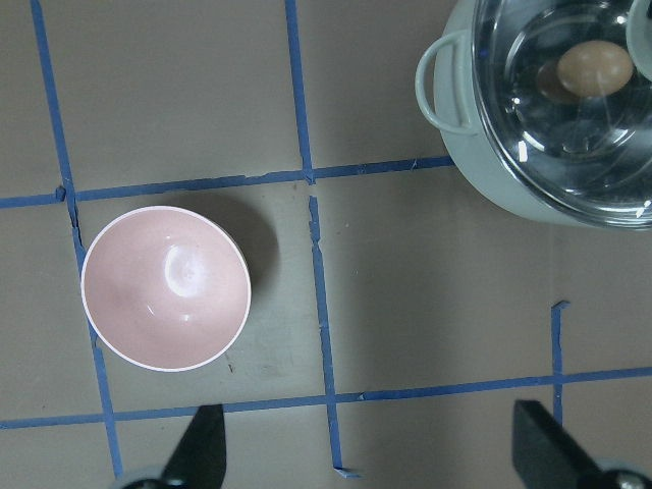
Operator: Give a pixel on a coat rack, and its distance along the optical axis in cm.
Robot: I don't see the coat rack anywhere in the frame.
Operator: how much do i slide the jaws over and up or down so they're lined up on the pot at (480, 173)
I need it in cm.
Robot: right: 10.7 cm, up: 9.2 cm
